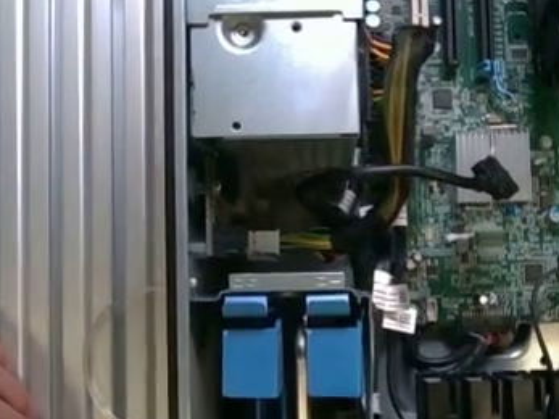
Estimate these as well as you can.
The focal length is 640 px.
Operator: In this image, is point (329, 374) over 170 mm away from the camera? True or false?
Robot: true
Operator: What distance is point (173, 99) from the camera at, in millimeters?
Robot: ~238 mm
Operator: How far from the camera would you say point (124, 400) is, in millimeters?
Robot: ~402 mm
Operator: what is distance of point (268, 52) to the camera
Give it in millimeters.
Robot: ~242 mm
Operator: Is the camera more than 200 mm away from point (158, 298)? True or false?
Robot: true
Operator: I'd like to know the distance between point (268, 52) and point (124, 400). Give it in millimeters.
Robot: ~259 mm
Operator: Depth to point (401, 129), please. Give it in millimeters.
Robot: ~303 mm
Operator: I want to know how far point (252, 147) is from the camera. Give it in millimeters.
Robot: ~254 mm
